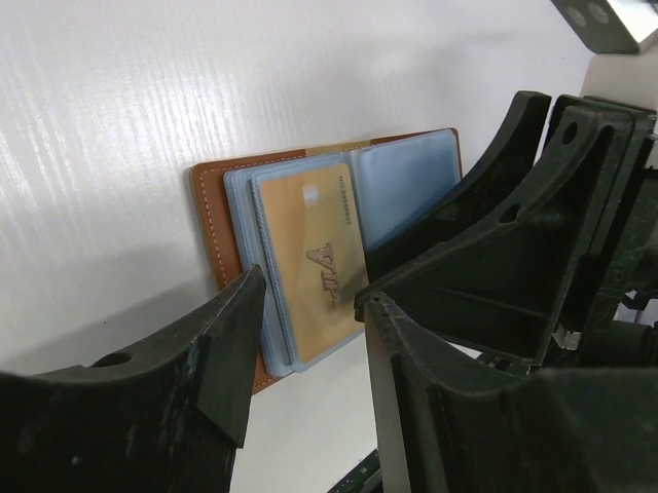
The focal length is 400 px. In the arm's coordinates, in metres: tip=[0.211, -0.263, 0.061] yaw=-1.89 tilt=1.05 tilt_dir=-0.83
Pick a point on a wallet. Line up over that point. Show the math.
Wallet: pixel (209, 175)
Going straight down, the gripper lands at: (251, 291)
Gap right in the image ≈ -0.022 m
Gap up in the image ≈ 0.051 m
Image right, in the arm's axes = (cos(yaw), sin(yaw)) = (cos(-1.89), sin(-1.89)) = (-0.314, -0.949)
Image up, in the arm's axes = (-sin(yaw), cos(yaw)) = (0.949, -0.314)
Move = gap right * image right + gap up * image up = -0.022 * (-0.314, -0.949) + 0.051 * (0.949, -0.314) = (0.055, 0.005) m
Goal = tip + move = (0.211, -0.263) + (0.055, 0.005) = (0.266, -0.258) m
Length of the move = sqrt(0.055^2 + 0.005^2) = 0.055 m
Already lined up (within 0.02 m)? 0.055 >= 0.02, so no
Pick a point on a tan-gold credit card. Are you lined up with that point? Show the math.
Tan-gold credit card: pixel (309, 207)
Going straight down, the gripper lands at: (251, 291)
Gap right in the image ≈ 0.022 m
Gap up in the image ≈ 0.038 m
Image right, in the arm's axes = (cos(yaw), sin(yaw)) = (cos(-1.89), sin(-1.89)) = (-0.314, -0.949)
Image up, in the arm's axes = (-sin(yaw), cos(yaw)) = (0.949, -0.314)
Move = gap right * image right + gap up * image up = 0.022 * (-0.314, -0.949) + 0.038 * (0.949, -0.314) = (0.029, -0.033) m
Goal = tip + move = (0.211, -0.263) + (0.029, -0.033) = (0.240, -0.296) m
Length of the move = sqrt(0.029^2 + (-0.033)^2) = 0.044 m
Lined up (within 0.02 m)? 0.044 >= 0.02, so no
